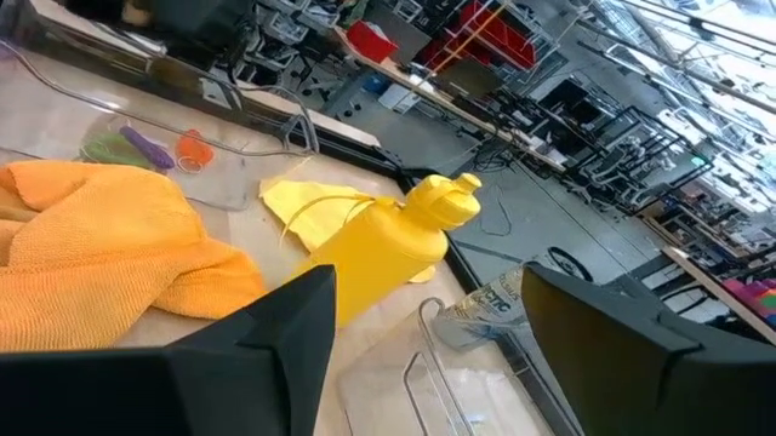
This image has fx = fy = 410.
(1) Relative to the gripper, is the orange cloth at (112, 254) positioned on the left or the right in this image?
Solution: Left.
(2) Does the gripper overshoot the yellow bottle with its fingertips when it advances 10 inches in its pointing direction? Return a boolean.
Solution: True
(3) Would a person carrying the orange cloth at (112, 254) over to the yellow bottle have to move it toward the right or the left side of the photo?
Solution: Right.
